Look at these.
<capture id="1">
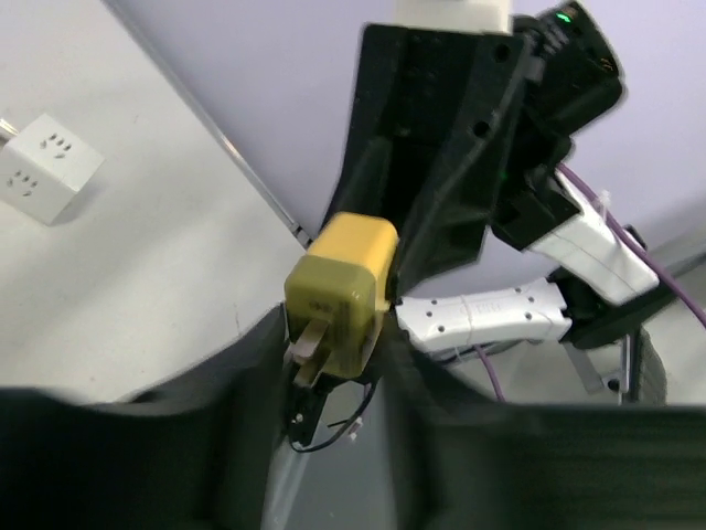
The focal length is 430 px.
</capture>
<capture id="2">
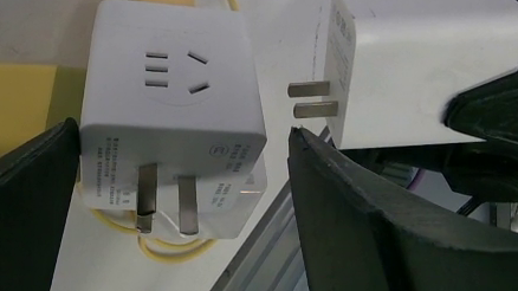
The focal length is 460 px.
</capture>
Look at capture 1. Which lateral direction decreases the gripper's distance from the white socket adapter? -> Left
